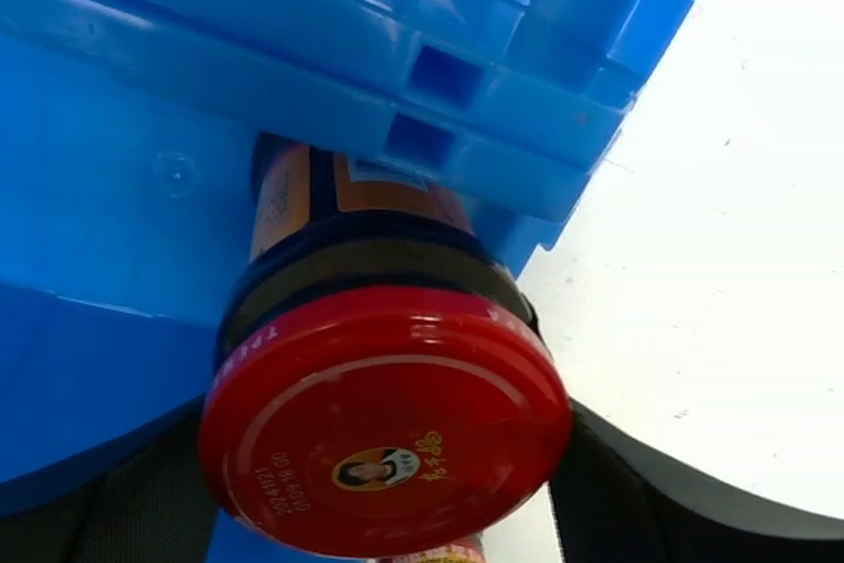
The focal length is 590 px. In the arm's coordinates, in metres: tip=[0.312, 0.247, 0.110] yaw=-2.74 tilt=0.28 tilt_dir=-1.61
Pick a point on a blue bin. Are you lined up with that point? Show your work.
Blue bin: pixel (103, 94)
Going straight down, the gripper lands at: (387, 401)
Offset right in the image ≈ -0.082 m
Offset up in the image ≈ 0.053 m
Image right, in the arm's axes = (cos(yaw), sin(yaw)) = (cos(-2.74), sin(-2.74)) = (-0.920, -0.391)
Image up, in the arm's axes = (-sin(yaw), cos(yaw)) = (0.391, -0.920)
Move = offset right × image right + offset up × image up = -0.082 × (-0.920, -0.391) + 0.053 × (0.391, -0.920) = (0.096, -0.017) m
Goal = tip + move = (0.312, 0.247) + (0.096, -0.017) = (0.408, 0.230) m
Distance to move = √(0.096² + (-0.017)²) = 0.097 m
Lined up (within 0.02 m)? 0.097 ≥ 0.02, so no
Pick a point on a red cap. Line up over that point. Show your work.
Red cap: pixel (384, 420)
Going straight down, the gripper lands at: (387, 401)
Offset right in the image ≈ -0.004 m
Offset up in the image ≈ 0.032 m (measured in the arm's xy plane; from this camera angle, the point appears below the landing spot)
Image right, in the arm's axes = (cos(yaw), sin(yaw)) = (cos(-2.74), sin(-2.74)) = (-0.920, -0.391)
Image up, in the arm's axes = (-sin(yaw), cos(yaw)) = (0.391, -0.920)
Move = offset right × image right + offset up × image up = -0.004 × (-0.920, -0.391) + 0.032 × (0.391, -0.920) = (0.016, -0.028) m
Goal = tip + move = (0.312, 0.247) + (0.016, -0.028) = (0.328, 0.219) m
Distance to move = √(0.016² + (-0.028)²) = 0.032 m
Lined up before the move (within 0.02 m)? 0.032 ≥ 0.02, so no
